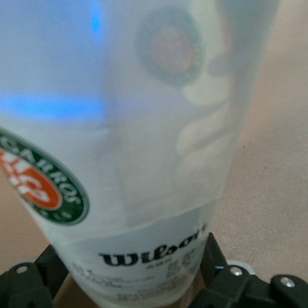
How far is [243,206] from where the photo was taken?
0.600 ft

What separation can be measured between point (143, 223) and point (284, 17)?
0.553 m

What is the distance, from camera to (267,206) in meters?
0.183

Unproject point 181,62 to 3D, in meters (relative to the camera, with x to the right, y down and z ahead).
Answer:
(0.009, -0.030, 0.083)

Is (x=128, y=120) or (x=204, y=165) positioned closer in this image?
(x=128, y=120)

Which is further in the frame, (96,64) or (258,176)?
(258,176)

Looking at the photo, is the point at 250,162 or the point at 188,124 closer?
the point at 188,124

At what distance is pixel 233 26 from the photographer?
122mm

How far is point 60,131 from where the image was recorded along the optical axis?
0.206 feet

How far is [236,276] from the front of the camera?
106mm

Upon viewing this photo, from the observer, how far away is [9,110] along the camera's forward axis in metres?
0.060

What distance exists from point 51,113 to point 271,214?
0.169m

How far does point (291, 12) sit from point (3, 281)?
0.623 meters

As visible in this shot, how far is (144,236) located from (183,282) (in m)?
0.049

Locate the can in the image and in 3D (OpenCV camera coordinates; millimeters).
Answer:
(138, 127), at (-4, -7, 70)

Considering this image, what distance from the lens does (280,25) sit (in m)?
0.448

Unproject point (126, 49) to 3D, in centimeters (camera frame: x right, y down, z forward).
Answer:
(-0.7, -2.8, 6.6)

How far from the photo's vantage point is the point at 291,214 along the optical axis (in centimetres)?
17.7
